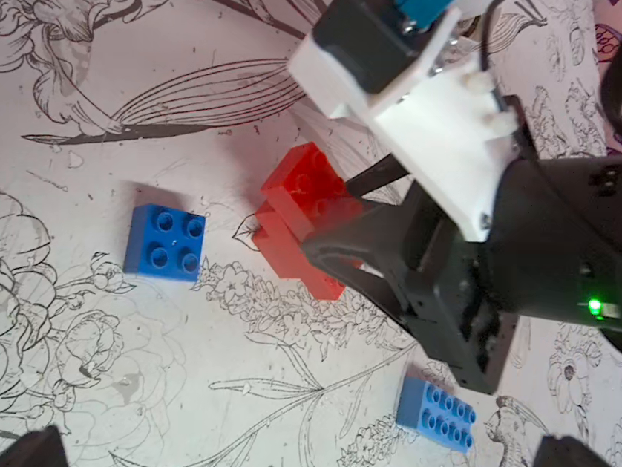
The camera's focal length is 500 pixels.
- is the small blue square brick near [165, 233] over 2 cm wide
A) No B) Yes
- B
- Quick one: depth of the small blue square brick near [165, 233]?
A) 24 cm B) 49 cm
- A
